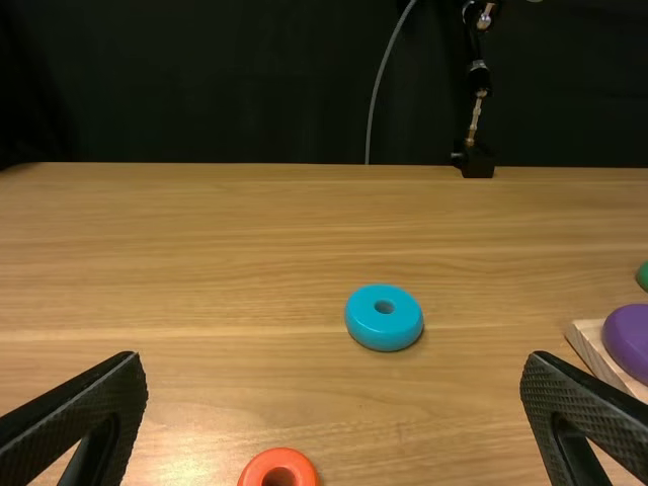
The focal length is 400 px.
Question: Work out which of point (120,161) and point (387,428) is closer to the camera.
Answer: Measured from the camera, the closer of point (120,161) and point (387,428) is point (387,428).

Question: Work out which of point (95,177) and point (591,98) is closer to the camera.
Answer: Measured from the camera, the closer of point (95,177) and point (591,98) is point (95,177).

Question: Work out which of point (274,171) and point (625,294) is closer to the camera.
Answer: Measured from the camera, the closer of point (274,171) and point (625,294) is point (625,294).

Question: Say the depth of point (67,145).
Answer: In camera coordinates, point (67,145) has a depth of 641 mm.

